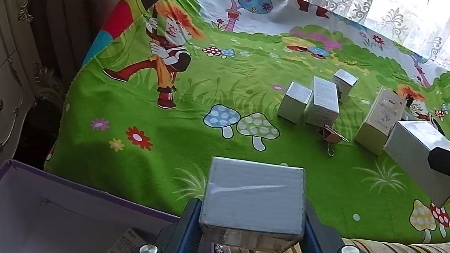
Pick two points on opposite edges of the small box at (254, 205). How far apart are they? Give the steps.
Real size: about 4.3 cm
Edge pixels: (203, 199), (304, 212)
Apparent size = sqrt((304 - 203)^2 + (212 - 199)^2) = 102 px
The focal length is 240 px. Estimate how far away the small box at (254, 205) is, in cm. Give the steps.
Distance = focal length * real size / apparent size = 240 * 4.3 / 102 = 10.1 cm
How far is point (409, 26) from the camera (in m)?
0.63
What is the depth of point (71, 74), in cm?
54.9
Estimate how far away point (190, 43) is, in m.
0.44
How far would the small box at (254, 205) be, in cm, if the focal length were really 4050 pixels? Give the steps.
Distance = focal length * real size / apparent size = 4050 * 4.3 / 102 = 170.7 cm
